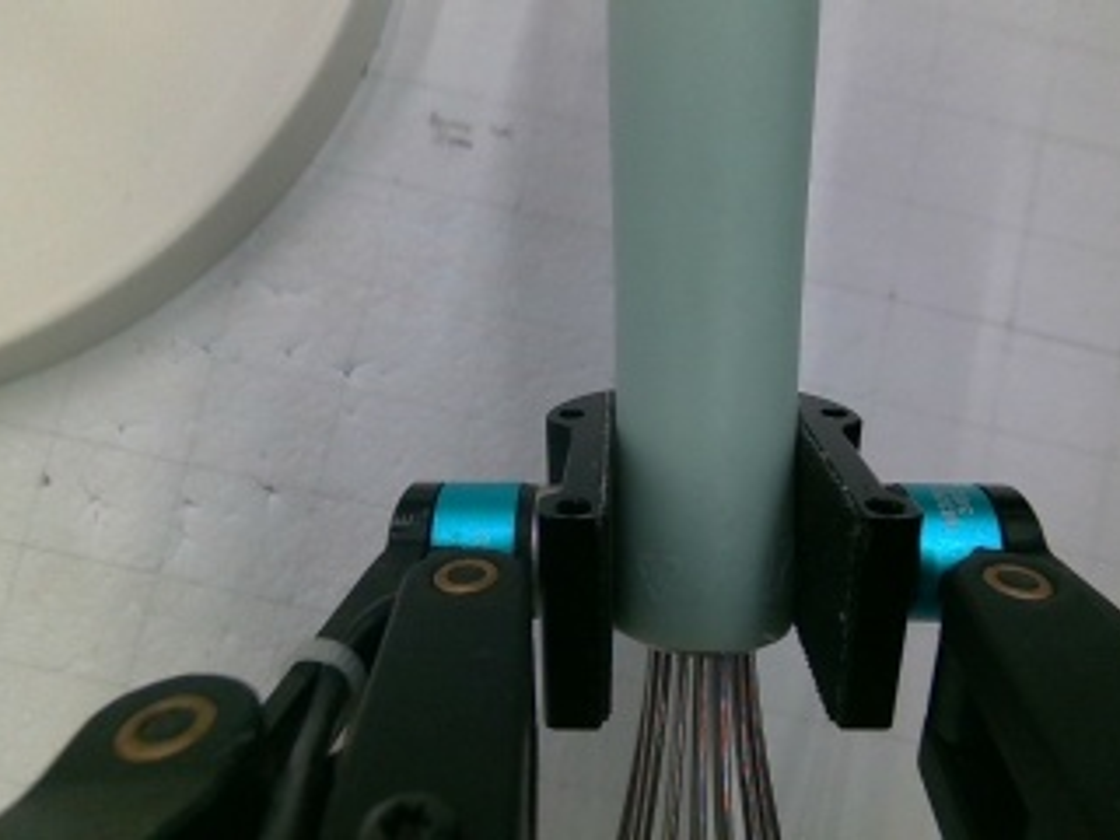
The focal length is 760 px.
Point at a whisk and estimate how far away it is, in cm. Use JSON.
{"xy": [698, 778], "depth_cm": 9.0}
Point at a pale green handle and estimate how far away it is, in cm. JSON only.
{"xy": [712, 57], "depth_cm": 7.0}
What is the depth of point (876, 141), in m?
0.145
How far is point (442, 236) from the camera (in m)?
0.140
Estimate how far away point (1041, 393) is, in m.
0.143
